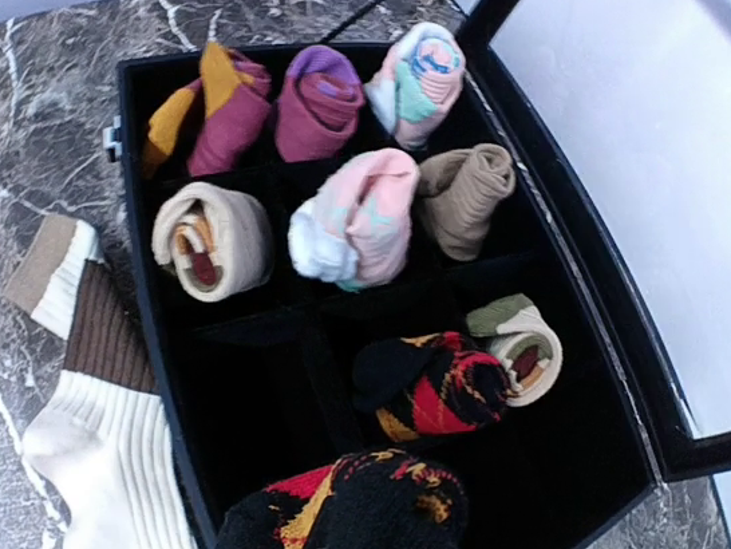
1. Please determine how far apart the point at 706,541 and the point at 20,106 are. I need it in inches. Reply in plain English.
Straight line: 28.2 inches.
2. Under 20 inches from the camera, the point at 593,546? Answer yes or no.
Yes.
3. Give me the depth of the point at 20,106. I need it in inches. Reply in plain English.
Estimated at 11.2 inches.
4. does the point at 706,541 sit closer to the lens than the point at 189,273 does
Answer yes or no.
No.
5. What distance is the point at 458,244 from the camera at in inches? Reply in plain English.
Looks like 11.5 inches.
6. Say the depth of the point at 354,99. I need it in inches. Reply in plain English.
10.2 inches.
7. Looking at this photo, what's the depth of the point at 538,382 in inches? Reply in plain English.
About 8.5 inches from the camera.
